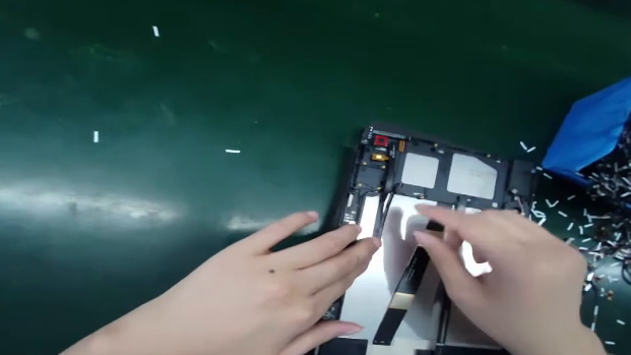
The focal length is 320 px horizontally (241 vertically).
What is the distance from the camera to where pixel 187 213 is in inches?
8.81

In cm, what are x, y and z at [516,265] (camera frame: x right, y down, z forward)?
(9.9, 5.7, 14.5)

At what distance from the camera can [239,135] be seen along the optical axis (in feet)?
0.830

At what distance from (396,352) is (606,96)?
0.324 metres

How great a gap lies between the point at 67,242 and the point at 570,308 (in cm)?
30.5

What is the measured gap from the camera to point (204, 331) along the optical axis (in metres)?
0.133

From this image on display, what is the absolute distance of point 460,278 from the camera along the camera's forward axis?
172mm

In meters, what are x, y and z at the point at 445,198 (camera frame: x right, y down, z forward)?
(0.099, 0.021, 0.239)

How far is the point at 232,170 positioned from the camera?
241mm

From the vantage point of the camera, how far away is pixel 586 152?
25.1 centimetres

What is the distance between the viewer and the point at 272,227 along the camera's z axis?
164 mm

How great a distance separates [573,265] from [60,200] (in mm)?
311

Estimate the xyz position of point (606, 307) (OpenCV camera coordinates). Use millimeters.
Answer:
(271, 158, 263)

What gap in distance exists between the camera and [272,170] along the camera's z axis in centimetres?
24.8

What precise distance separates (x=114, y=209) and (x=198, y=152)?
3.05 inches

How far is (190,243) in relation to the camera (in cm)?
21.8
